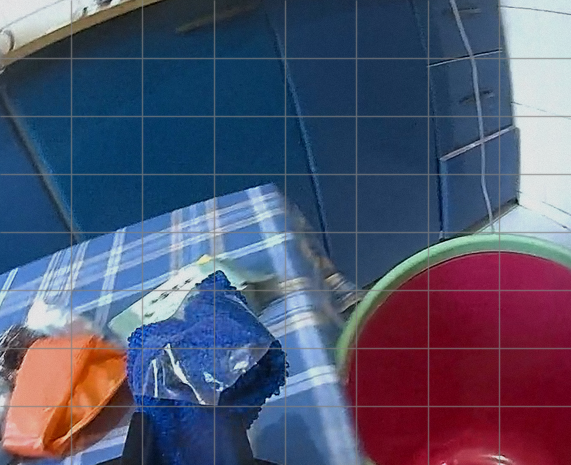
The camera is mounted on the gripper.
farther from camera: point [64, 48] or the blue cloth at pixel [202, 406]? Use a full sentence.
As for point [64, 48] and the blue cloth at pixel [202, 406], the farther away is point [64, 48].
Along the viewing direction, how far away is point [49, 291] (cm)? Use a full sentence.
Relative to the camera, point [49, 291] sits at a depth of 38.5 cm.
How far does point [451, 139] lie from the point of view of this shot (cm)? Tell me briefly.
The camera sees point [451, 139] at a depth of 106.5 cm.
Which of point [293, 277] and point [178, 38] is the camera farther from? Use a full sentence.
Of the two, point [293, 277] and point [178, 38], the farther is point [178, 38].
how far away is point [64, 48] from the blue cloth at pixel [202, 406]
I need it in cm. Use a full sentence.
A straight line from the blue cloth at pixel [202, 406] to point [64, 48] would be 64.9 cm long.
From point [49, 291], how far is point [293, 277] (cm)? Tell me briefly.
Point [49, 291] and point [293, 277] sit about 25.1 cm from each other.
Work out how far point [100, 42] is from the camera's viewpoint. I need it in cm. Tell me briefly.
The camera depth at point [100, 42] is 59.3 cm.
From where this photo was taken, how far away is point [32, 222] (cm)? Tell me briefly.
In camera coordinates, point [32, 222] has a depth of 62.8 cm.
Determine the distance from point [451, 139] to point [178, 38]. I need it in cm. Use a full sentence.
The real-world distance between point [451, 139] and point [178, 38] is approximately 72.4 cm.
